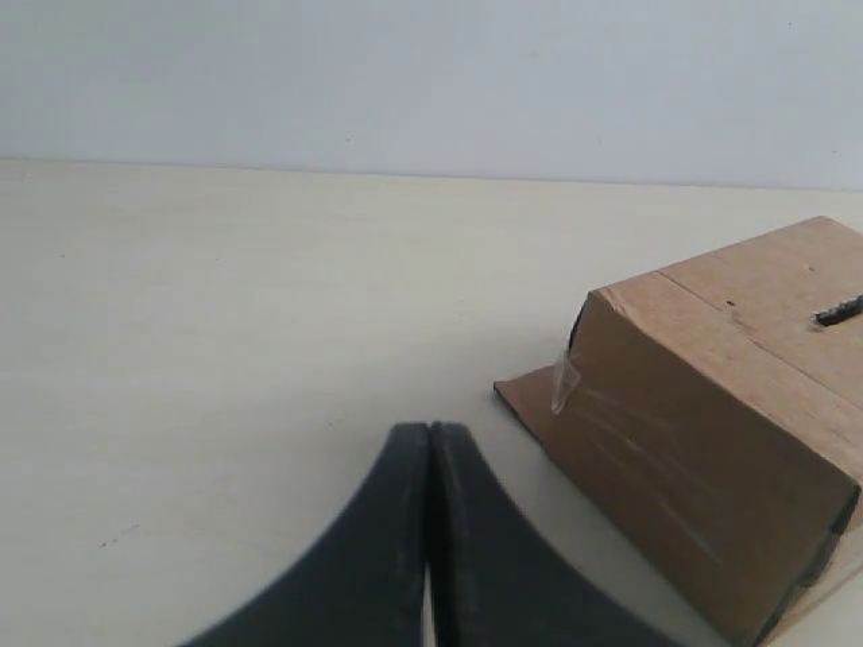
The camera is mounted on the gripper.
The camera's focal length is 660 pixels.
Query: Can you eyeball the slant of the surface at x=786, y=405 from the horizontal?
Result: 1 deg
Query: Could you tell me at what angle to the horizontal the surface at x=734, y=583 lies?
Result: 90 deg
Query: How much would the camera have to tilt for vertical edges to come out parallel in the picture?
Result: 36 deg
